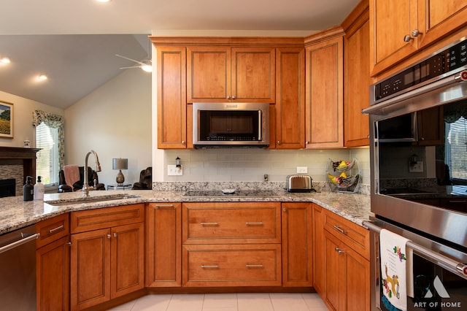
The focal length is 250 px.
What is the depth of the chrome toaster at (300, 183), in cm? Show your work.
Edge pixels: (286, 183), (312, 183)
Actual size ≈ 27.7 cm
Size in the image = 312 - 286 = 26 px
Distance = focal length * actual size / size in the image = 250 * 27.7 / 26 = 266.3 cm
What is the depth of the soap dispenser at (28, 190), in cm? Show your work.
Edge pixels: (28, 175), (28, 201)
Actual size ≈ 21.0 cm
Size in the image = 201 - 175 = 26 px
Distance = focal length * actual size / size in the image = 250 * 21.0 / 26 = 201.9 cm
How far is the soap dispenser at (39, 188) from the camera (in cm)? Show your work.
Edge pixels: (39, 175), (39, 200)
Actual size ≈ 21.0 cm
Size in the image = 200 - 175 = 25 px
Distance = focal length * actual size / size in the image = 250 * 21.0 / 25 = 210.0 cm
